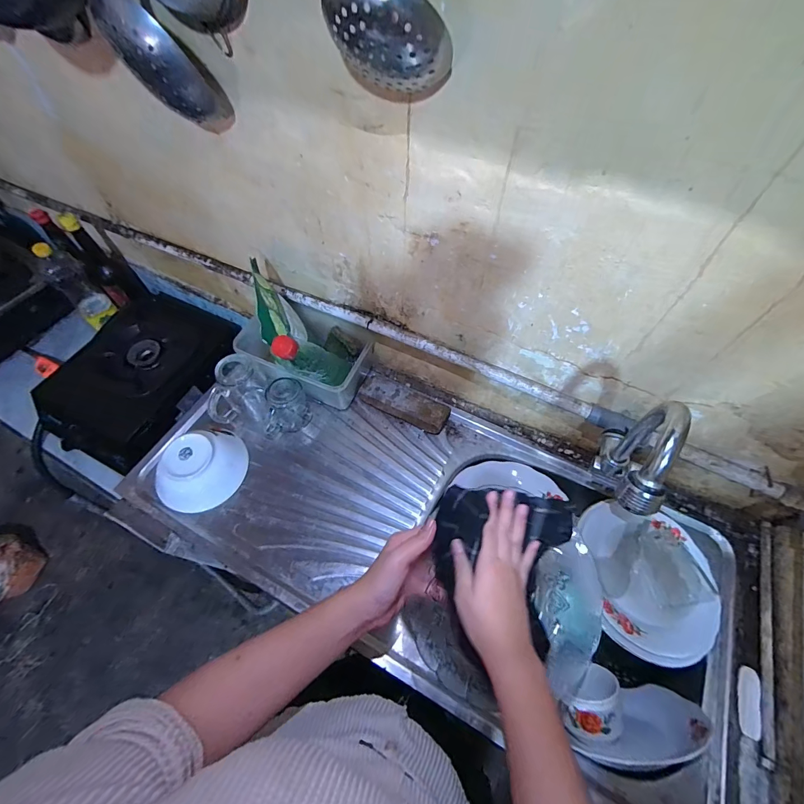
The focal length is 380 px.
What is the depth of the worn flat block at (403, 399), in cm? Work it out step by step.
Edge pixels: (362, 383), (446, 423)
Actual size ≈ 17.8 cm
Size in the image = √((446 − 362)² + (423 − 383)²) = 93 px
Depth = focal length × actual size / size in the image = 380 × 17.8 / 93 = 72.7 cm
